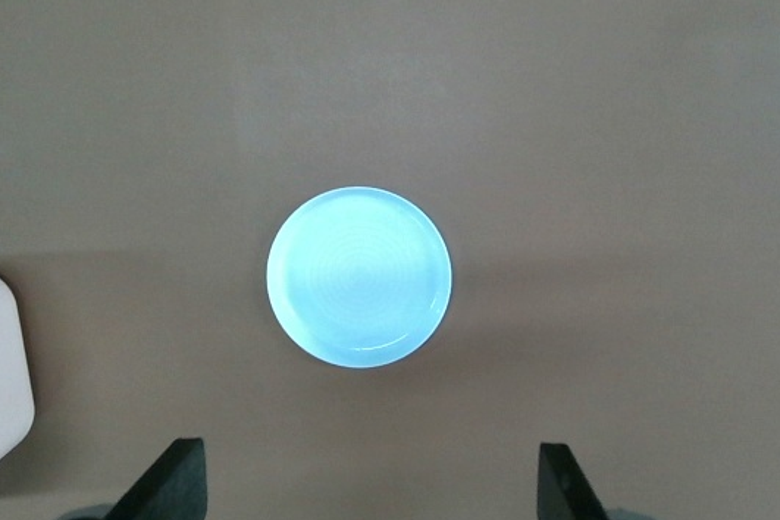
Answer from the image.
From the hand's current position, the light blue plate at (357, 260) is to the left.
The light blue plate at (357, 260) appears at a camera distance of 584mm.
